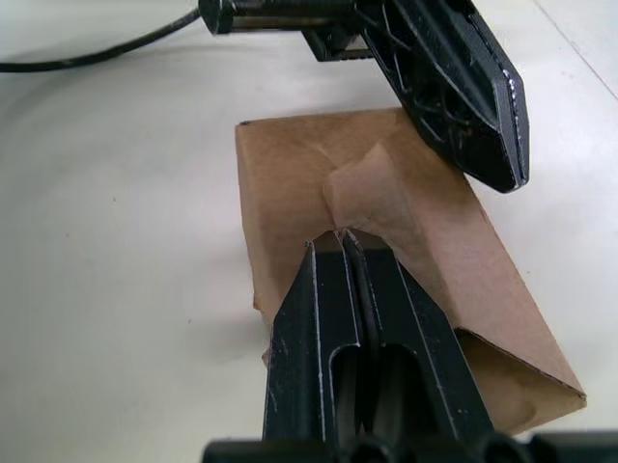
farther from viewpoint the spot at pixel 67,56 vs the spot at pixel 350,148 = The spot at pixel 67,56.
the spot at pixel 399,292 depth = 71 mm.
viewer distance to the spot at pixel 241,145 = 120 mm.
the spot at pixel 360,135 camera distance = 125 mm.
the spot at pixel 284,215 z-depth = 109 mm.
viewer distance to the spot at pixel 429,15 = 111 mm.
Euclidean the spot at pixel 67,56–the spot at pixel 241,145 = 145 mm.
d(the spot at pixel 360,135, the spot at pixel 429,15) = 40 mm.
